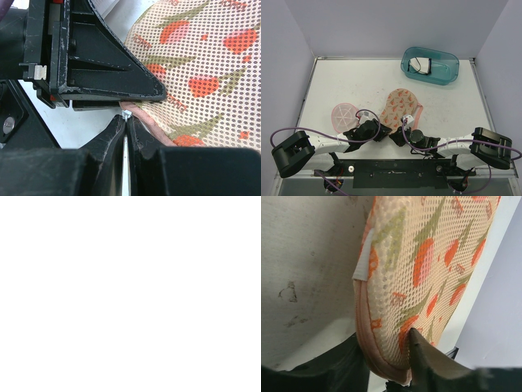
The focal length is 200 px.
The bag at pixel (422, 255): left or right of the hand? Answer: right
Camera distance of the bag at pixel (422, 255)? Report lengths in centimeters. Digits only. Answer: 11.4
